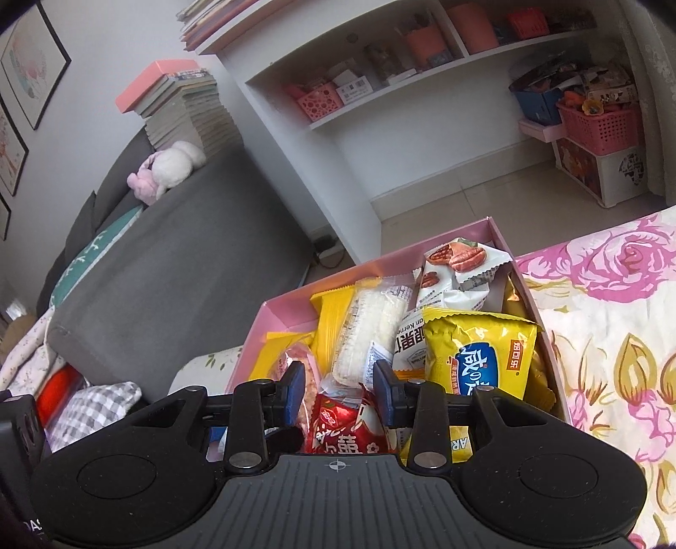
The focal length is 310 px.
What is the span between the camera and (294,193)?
1050 mm

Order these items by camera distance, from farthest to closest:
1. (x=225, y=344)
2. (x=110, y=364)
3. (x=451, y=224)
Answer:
(x=451, y=224)
(x=225, y=344)
(x=110, y=364)

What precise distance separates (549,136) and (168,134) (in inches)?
42.15

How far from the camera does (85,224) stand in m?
0.999

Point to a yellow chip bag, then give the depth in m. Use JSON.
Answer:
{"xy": [478, 359], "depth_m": 0.131}

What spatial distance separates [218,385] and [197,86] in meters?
0.845

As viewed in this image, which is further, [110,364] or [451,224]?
[451,224]

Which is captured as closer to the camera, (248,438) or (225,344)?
(248,438)

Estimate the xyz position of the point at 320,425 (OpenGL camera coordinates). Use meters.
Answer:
(-0.010, -0.077, -0.170)

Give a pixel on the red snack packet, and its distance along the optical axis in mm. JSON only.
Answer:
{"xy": [347, 422], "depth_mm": 163}

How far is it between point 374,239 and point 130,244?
70.0 centimetres

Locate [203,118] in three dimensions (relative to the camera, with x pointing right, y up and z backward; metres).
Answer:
(-0.389, 0.497, -0.747)

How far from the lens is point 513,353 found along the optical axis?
0.423 ft

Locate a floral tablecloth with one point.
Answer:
(613, 338)

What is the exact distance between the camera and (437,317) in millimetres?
137

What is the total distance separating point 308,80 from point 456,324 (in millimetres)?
841

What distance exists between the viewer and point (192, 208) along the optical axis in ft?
2.155

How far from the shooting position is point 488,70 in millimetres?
723

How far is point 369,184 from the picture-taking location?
106.1 cm

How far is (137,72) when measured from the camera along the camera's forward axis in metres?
0.764
